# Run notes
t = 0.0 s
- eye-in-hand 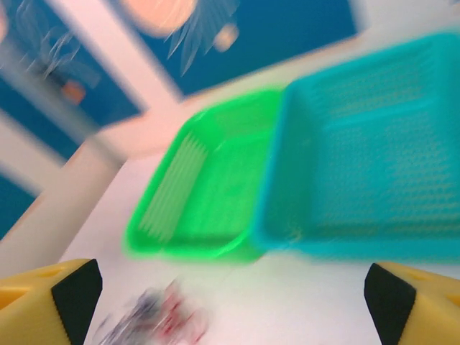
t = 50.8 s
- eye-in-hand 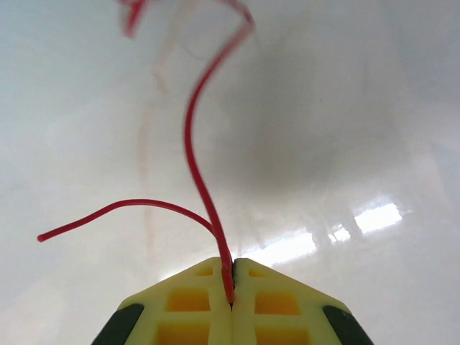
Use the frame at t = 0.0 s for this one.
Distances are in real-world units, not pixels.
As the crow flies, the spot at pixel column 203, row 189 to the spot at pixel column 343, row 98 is 12.8 inches.
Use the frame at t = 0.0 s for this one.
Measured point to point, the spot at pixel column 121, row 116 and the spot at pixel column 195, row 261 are 20.2 inches apart.
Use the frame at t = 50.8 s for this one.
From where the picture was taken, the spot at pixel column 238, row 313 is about 2.4 inches away.
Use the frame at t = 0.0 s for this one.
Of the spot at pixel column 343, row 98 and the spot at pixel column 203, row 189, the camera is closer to the spot at pixel column 343, row 98.
